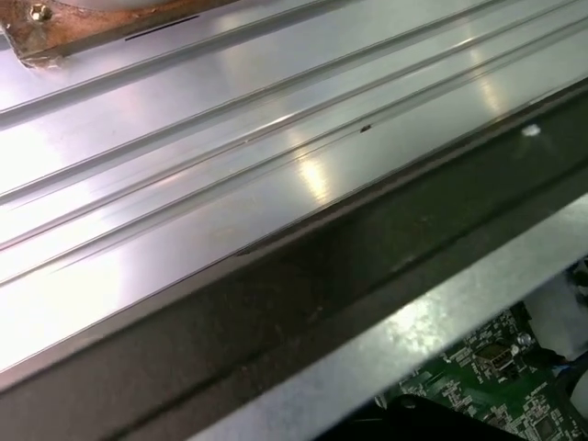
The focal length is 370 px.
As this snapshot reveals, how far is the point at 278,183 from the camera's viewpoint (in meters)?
0.214

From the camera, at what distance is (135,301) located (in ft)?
0.625

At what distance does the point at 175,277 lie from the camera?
7.73 inches

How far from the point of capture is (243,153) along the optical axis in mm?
211

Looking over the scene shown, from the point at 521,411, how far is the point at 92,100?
0.298 metres

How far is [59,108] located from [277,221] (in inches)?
5.18

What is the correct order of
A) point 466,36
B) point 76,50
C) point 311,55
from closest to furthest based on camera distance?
point 76,50
point 311,55
point 466,36

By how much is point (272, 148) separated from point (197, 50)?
0.071 metres

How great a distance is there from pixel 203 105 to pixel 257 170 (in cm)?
4.8

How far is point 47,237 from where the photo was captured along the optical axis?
18.5cm

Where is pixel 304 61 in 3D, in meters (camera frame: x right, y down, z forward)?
(0.008, -0.100, 0.223)

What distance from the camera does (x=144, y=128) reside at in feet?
0.657

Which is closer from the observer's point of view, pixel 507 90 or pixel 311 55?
pixel 311 55

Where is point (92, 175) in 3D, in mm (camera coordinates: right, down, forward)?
(-106, -26, 192)

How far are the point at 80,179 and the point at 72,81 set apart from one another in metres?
0.054

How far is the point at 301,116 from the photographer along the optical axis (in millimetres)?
220

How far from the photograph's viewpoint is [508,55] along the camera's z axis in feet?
0.841

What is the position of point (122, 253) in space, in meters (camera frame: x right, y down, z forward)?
(-0.090, 0.015, 0.193)

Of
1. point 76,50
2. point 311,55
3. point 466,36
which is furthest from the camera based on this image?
point 466,36

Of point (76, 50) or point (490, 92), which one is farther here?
point (490, 92)

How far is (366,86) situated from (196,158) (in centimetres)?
11.6

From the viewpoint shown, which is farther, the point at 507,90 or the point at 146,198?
the point at 507,90

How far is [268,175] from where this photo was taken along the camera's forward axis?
213 mm
